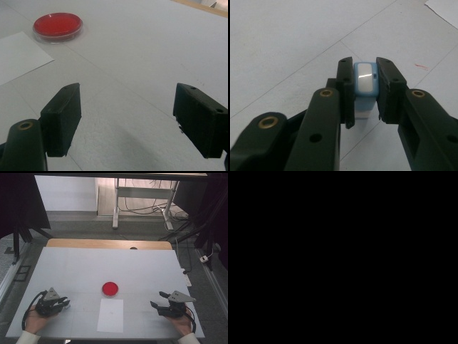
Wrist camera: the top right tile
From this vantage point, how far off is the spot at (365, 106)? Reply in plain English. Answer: The z-distance from the camera to the spot at (365, 106) is 11.0 cm.
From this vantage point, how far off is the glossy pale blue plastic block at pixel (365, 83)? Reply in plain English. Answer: The z-distance from the camera to the glossy pale blue plastic block at pixel (365, 83) is 10.2 cm.
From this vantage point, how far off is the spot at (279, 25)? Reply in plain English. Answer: The z-distance from the camera to the spot at (279, 25) is 18.4 cm.
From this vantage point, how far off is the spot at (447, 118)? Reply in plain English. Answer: The z-distance from the camera to the spot at (447, 118) is 5.9 cm.
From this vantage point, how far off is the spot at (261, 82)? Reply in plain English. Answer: The z-distance from the camera to the spot at (261, 82) is 15.6 cm.
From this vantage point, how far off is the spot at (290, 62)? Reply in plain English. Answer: The z-distance from the camera to the spot at (290, 62) is 16.3 cm.
